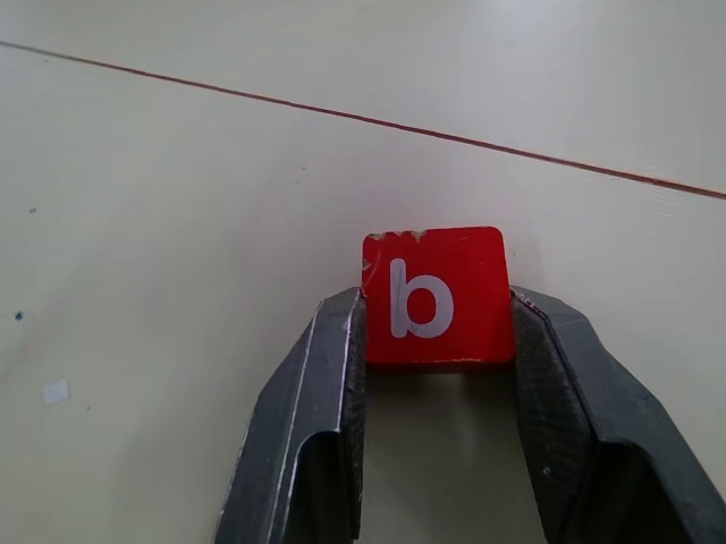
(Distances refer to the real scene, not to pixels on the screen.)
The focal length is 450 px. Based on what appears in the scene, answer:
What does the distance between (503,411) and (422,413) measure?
1.8cm

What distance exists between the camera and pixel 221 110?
162 mm

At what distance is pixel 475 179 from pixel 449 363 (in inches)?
2.26

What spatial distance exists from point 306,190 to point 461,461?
0.085 meters

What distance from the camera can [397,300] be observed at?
0.314 ft

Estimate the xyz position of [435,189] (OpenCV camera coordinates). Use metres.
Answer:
(0.022, -0.023, 0.126)

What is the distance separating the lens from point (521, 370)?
83mm

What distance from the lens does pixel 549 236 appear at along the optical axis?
112mm

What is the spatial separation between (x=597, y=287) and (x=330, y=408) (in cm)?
7.5

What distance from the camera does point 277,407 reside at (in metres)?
0.065

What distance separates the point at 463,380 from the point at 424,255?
31 millimetres

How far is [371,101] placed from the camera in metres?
0.149

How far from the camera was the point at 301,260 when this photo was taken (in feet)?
0.397

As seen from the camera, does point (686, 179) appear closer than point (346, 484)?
No

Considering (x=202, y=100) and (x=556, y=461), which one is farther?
(x=202, y=100)

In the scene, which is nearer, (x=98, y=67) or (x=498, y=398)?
(x=498, y=398)

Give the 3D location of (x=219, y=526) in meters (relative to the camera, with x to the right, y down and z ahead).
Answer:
(-0.017, 0.031, 0.053)

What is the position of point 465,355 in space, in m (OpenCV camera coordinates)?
(0.022, 0.017, 0.090)

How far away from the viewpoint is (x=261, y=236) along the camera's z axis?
0.419 feet

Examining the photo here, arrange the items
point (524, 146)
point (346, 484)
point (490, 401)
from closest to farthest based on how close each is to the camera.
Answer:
point (346, 484), point (490, 401), point (524, 146)

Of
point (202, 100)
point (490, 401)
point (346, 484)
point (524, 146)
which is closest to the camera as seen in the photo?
point (346, 484)

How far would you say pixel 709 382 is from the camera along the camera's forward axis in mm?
89
